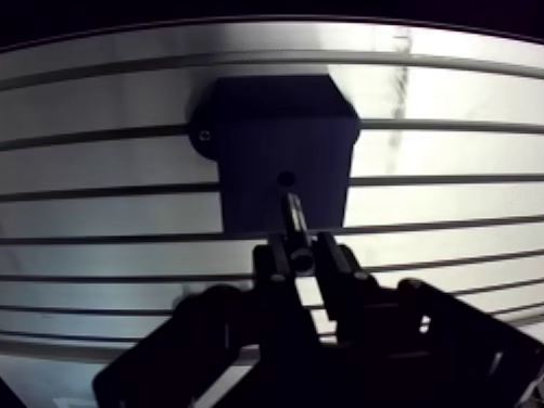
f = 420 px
Q1. Find the distance between pixel column 169, row 90 and the camera. Answer in cm. Digits only.
A1. 26.6

Q2. How far does the camera sit from the dark block at pixel column 281, row 136 (cm)? Digits only.
A2. 21.5

Q3. Depth estimate for the slotted table at pixel column 40, row 174, please. Answer in cm. Digits only.
A3. 29.3

Q4. Looking at this photo, would you say pixel column 80, row 221 is nearer to the camera than pixel column 521, row 265?
A4. Yes

Q5. Does pixel column 443, row 167 fall at a range of less than 10 centimeters from the camera?
A5. No

Q6. From this vantage point, how far off is pixel column 26, row 190 (cm)? Digits only.
A6. 30.0

Q7. Tell me if pixel column 8, row 285 is nearer to the camera than 20 centimeters.
A7. No

Q8. How far from the camera would you say pixel column 233, row 243 is (cm)? Digits only.
A8. 35.1

